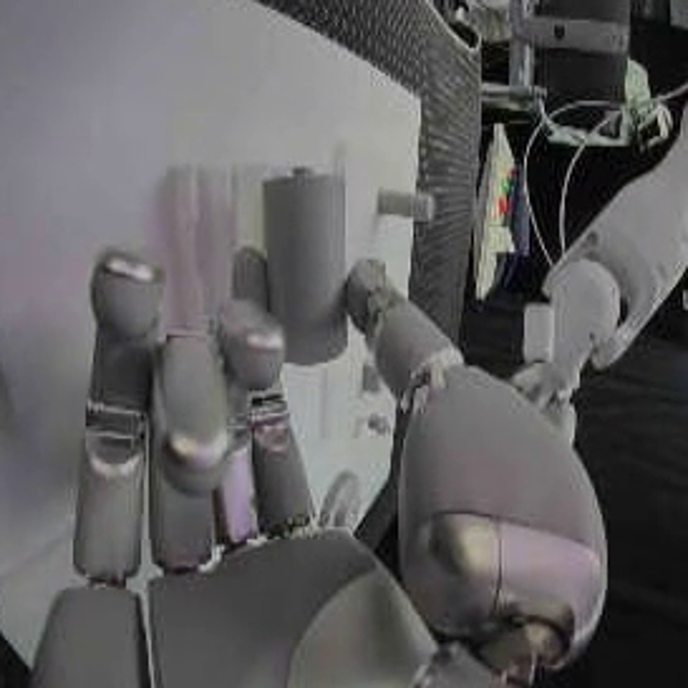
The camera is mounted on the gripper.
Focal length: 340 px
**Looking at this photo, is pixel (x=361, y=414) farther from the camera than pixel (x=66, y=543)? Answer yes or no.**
yes

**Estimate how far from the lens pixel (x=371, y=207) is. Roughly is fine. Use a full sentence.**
The estimated depth of pixel (x=371, y=207) from the camera is 10 in.

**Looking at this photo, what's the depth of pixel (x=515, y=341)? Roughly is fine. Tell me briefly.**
Judging by eye, pixel (x=515, y=341) is 72 in from the camera.

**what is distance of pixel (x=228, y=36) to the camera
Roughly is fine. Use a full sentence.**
The distance between the camera and pixel (x=228, y=36) comes out to 5 in.

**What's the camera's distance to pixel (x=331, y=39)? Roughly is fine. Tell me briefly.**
The z-distance from the camera to pixel (x=331, y=39) is 7 in.

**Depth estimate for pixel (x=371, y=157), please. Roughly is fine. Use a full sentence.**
From where the picture was taken, pixel (x=371, y=157) is about 9 in away.

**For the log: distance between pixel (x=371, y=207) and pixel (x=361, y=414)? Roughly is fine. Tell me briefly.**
The 3D distance between pixel (x=371, y=207) and pixel (x=361, y=414) comes to 6 in.

